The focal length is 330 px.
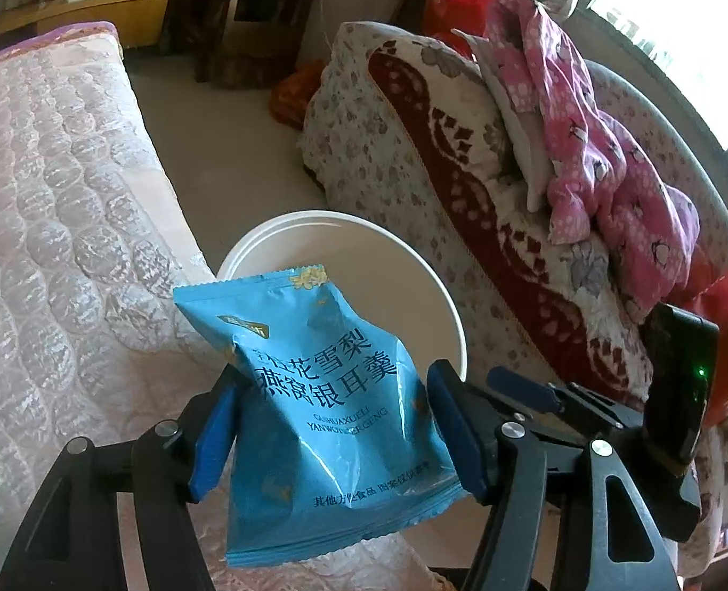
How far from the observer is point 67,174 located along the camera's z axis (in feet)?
0.492

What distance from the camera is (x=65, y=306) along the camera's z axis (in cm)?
11.8

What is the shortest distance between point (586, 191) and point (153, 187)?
0.634 metres

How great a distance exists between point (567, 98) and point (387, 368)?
0.624 m

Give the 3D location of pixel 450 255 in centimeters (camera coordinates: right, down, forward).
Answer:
(16.8, -7.7, 61.8)

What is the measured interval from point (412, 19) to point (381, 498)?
155.3 centimetres

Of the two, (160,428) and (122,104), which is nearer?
(160,428)

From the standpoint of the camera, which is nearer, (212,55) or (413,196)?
(413,196)

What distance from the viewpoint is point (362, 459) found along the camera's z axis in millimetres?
90

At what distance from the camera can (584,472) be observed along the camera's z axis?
2.42 inches

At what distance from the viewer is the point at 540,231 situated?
0.515 meters

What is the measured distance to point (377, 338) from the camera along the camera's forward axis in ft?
0.367

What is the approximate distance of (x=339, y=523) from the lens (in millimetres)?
80

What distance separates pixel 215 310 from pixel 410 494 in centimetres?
9.2

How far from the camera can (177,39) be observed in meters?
0.978

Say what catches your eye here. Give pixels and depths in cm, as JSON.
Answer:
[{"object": "white bucket", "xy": [442, 295], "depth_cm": 37.6}, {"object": "blue snack packet", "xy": [328, 412], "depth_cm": 9.6}]

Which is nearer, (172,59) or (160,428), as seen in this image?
(160,428)

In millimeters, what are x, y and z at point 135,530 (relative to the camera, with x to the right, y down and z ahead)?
(-95, 103, 88)
